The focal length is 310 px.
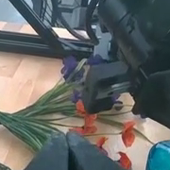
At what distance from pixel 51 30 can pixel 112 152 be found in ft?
1.02

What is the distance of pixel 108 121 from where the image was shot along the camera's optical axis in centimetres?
48.2

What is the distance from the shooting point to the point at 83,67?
1.859 feet

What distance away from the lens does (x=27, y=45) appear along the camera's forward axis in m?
0.65

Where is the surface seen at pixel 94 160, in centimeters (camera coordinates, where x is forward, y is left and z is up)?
(8.2, -0.2, -2.0)

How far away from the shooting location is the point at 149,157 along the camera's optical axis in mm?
330

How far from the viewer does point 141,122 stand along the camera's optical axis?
1.608ft

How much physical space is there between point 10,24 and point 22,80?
26.2 cm

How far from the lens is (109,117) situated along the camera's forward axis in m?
0.49

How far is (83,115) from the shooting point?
18.71 inches

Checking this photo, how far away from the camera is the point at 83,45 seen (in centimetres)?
67.4

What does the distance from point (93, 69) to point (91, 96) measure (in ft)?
0.09

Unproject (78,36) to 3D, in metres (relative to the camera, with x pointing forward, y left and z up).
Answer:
(0.730, 0.017, 0.113)

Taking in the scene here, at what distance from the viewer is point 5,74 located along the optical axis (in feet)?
1.86

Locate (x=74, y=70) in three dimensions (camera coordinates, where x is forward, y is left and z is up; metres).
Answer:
(0.544, 0.021, 0.025)
